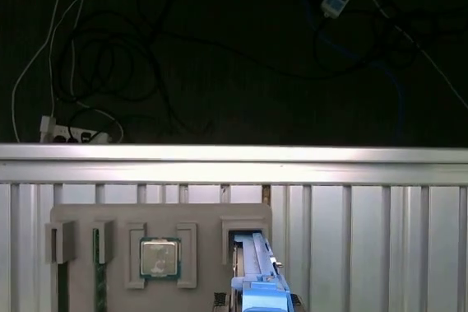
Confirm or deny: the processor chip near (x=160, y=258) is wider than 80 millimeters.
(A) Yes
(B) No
(B) No
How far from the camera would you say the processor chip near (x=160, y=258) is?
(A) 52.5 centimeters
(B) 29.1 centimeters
(B) 29.1 centimeters
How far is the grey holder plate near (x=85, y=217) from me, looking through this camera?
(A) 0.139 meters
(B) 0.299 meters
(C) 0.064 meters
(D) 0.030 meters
(B) 0.299 meters
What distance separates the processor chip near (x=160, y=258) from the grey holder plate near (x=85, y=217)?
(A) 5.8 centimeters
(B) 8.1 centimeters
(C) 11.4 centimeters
(B) 8.1 centimeters
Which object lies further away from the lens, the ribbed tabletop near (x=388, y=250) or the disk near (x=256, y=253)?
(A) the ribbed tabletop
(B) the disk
(A) the ribbed tabletop
